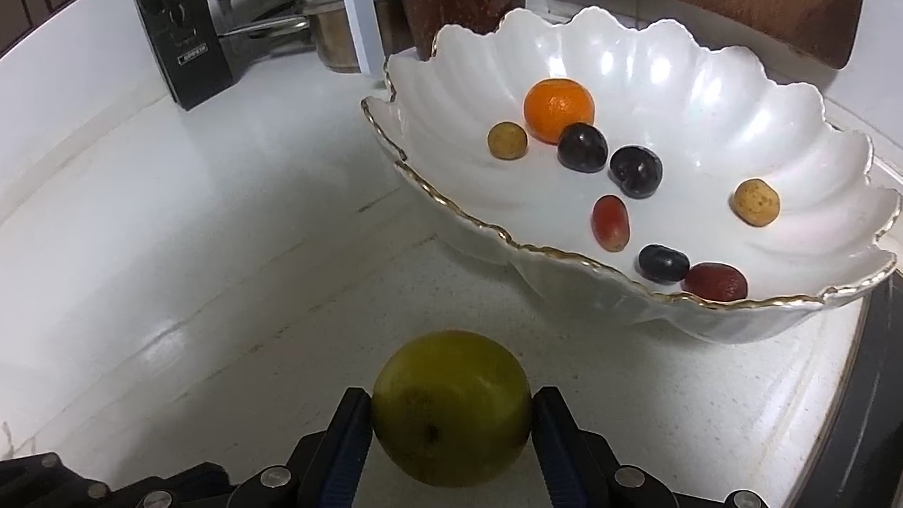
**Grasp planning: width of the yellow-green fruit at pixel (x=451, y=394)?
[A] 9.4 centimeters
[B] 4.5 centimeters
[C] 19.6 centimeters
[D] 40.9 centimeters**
[B]

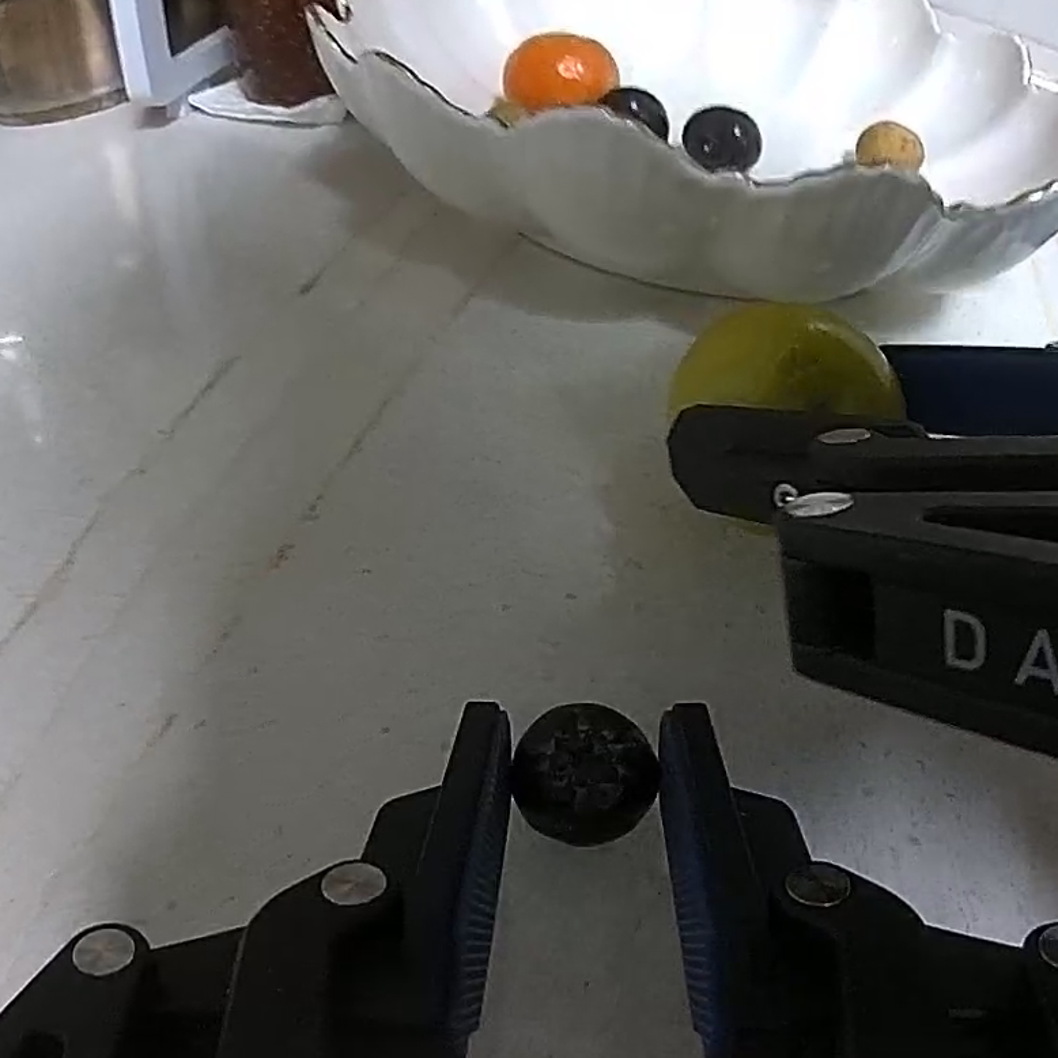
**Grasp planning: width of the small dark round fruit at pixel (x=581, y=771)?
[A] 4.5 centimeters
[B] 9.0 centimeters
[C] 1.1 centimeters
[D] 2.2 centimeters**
[D]

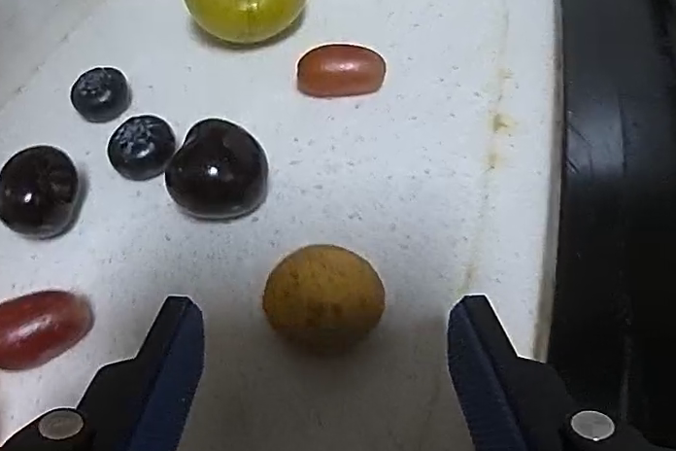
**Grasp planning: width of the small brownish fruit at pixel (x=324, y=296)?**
2.7 centimeters

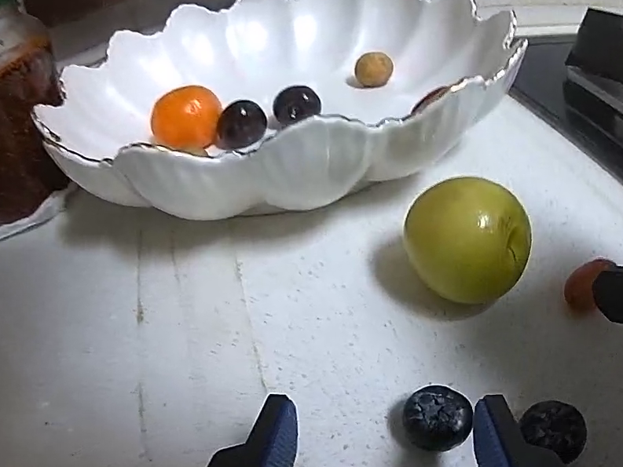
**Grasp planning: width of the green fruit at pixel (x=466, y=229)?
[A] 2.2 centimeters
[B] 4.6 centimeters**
[B]

